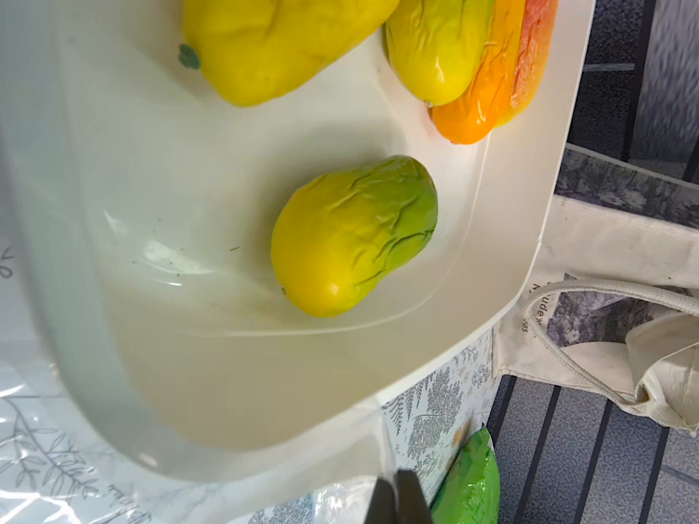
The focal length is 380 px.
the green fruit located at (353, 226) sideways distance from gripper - 1.6 cm left.
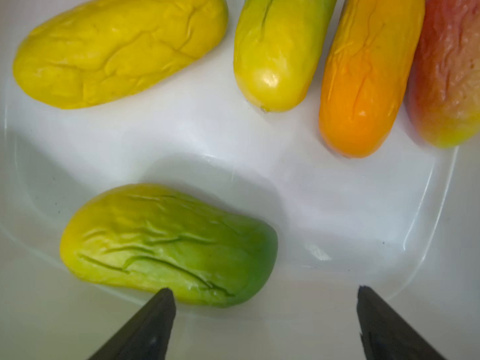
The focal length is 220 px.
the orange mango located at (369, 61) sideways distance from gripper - 5.8 cm right.
